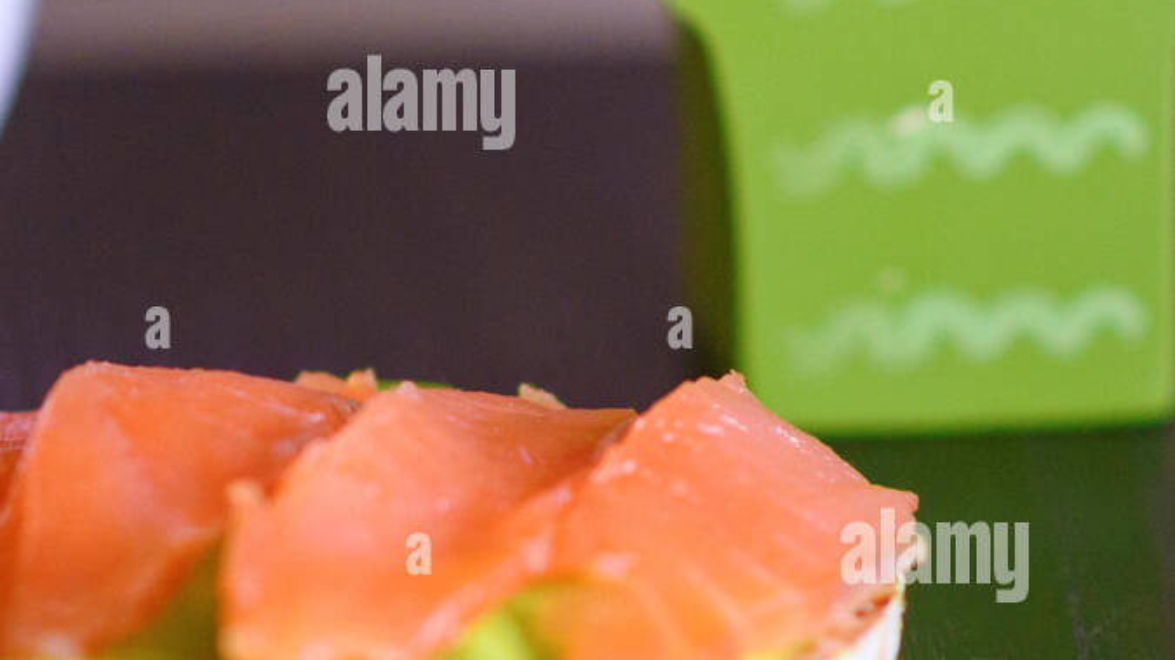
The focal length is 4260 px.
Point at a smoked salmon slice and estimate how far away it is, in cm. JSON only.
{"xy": [390, 530], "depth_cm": 35.1}
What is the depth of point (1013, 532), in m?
0.403
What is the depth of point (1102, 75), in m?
0.422
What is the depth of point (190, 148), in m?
0.503
